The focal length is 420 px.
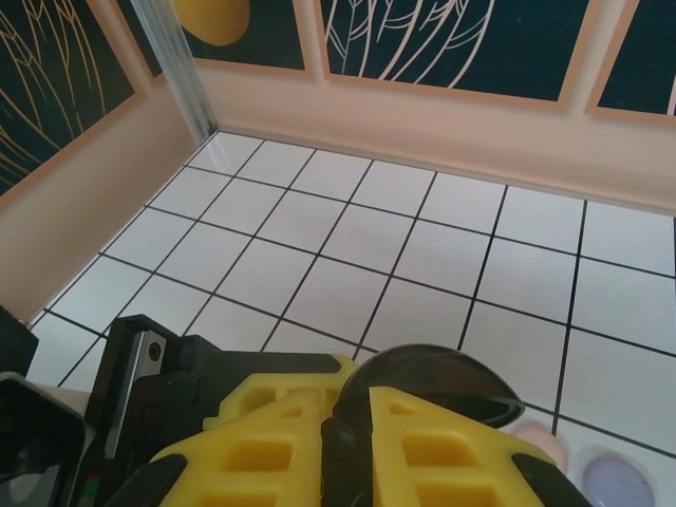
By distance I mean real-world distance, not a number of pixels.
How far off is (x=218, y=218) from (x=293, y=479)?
1.912ft

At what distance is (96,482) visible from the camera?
0.106m

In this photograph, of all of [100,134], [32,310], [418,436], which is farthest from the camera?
[100,134]

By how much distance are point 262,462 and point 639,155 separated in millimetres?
598

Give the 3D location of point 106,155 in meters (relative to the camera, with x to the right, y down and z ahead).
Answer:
(-0.357, -0.157, 0.638)

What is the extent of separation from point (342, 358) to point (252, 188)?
552mm

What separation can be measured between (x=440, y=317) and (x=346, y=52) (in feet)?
1.245

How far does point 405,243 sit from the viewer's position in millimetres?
536

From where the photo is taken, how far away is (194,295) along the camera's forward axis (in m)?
0.526

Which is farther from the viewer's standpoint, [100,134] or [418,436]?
[100,134]

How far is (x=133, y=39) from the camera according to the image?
0.630 meters

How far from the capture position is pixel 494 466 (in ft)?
0.198

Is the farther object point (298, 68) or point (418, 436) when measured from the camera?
point (298, 68)

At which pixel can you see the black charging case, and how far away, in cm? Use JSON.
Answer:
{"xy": [433, 380], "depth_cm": 9.8}

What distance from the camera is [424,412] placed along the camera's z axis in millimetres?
77

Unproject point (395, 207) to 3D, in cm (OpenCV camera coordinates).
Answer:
(8.0, -7.0, 57.9)

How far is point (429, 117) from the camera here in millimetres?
591

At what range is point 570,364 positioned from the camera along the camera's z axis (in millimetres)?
413
